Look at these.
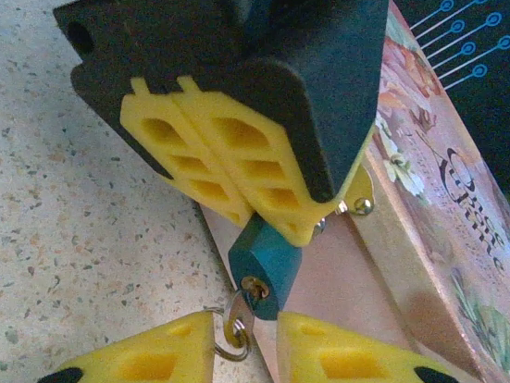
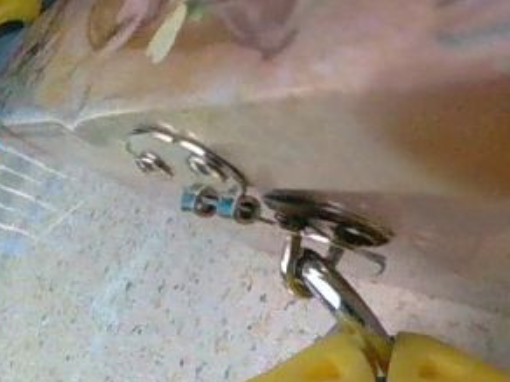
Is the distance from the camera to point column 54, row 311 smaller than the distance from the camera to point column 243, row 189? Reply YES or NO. NO.
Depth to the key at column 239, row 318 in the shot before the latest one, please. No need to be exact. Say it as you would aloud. Nine centimetres.
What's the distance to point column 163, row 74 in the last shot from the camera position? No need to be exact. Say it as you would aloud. Eight centimetres.
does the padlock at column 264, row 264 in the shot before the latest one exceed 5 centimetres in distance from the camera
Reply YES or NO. YES.
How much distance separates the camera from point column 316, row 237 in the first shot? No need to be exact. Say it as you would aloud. Thirteen centimetres.
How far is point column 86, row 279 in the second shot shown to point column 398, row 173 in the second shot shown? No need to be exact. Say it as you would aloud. Twenty-six centimetres.
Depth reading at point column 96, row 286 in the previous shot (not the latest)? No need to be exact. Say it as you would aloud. Thirteen centimetres.
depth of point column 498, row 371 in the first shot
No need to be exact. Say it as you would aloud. Eleven centimetres.
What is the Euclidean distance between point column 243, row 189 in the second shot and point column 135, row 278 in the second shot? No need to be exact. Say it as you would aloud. Nineteen centimetres.
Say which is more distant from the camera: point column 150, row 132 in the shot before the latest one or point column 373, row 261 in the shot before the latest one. Point column 373, row 261 in the shot before the latest one.
